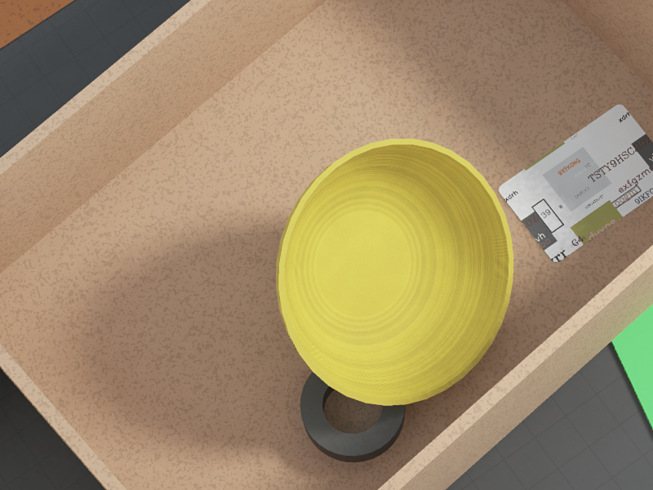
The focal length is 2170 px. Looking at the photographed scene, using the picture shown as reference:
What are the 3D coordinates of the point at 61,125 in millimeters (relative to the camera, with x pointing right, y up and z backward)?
(-134, 61, -1101)

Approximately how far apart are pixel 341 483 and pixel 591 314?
7.21 inches

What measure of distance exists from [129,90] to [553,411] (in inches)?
11.23

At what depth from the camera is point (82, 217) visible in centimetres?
120.9

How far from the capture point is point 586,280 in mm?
1186

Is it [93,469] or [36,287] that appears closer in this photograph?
[93,469]

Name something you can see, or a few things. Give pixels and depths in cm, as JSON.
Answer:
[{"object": "card", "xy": [584, 184], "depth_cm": 120.0}]

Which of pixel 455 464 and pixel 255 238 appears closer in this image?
pixel 455 464

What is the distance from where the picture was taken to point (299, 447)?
45.94 inches

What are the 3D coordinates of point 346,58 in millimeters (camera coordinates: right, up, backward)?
(11, 106, -1228)

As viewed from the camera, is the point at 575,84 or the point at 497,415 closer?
the point at 497,415

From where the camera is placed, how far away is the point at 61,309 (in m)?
1.194

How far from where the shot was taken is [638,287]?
3.587 feet

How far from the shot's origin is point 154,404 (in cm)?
117.7

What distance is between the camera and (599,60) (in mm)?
1221

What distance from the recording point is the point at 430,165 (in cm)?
114.5

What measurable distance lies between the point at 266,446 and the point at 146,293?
10.9 centimetres

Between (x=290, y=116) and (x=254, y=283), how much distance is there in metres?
0.099
